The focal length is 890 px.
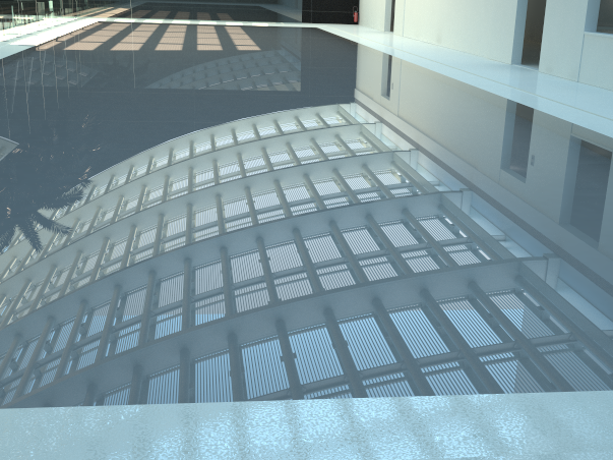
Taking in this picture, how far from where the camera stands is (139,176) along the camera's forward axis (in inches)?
299

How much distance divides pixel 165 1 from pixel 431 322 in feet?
117

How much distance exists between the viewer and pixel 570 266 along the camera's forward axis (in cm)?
538

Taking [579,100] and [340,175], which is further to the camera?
[579,100]

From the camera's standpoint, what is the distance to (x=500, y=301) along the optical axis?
4700 mm

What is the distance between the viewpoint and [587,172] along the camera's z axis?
8361 millimetres

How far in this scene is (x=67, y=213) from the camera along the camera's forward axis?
20.7 feet

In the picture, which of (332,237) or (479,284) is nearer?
(479,284)

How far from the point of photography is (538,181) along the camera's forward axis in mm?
7876

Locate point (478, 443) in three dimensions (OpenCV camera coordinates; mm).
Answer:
(618, 763, 3108)

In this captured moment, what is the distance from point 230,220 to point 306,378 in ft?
8.88

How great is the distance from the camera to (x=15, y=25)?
25010 millimetres

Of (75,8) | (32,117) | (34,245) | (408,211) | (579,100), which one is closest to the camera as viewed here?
(34,245)

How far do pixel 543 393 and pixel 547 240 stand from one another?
8.26 ft

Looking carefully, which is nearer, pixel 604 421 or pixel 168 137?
pixel 604 421

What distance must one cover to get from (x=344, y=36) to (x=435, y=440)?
2899cm

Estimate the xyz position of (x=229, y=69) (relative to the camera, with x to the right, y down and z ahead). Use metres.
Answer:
(-1.47, -3.03, 17.57)

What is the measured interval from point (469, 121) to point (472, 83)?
5014 millimetres

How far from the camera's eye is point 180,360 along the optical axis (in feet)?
12.6

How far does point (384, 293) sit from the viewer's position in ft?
15.7

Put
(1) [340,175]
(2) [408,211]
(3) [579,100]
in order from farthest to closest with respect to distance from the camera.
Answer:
(3) [579,100]
(1) [340,175]
(2) [408,211]

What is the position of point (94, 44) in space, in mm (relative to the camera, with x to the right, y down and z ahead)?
(-5359, -4629, 23307)

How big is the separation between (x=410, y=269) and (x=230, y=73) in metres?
12.1
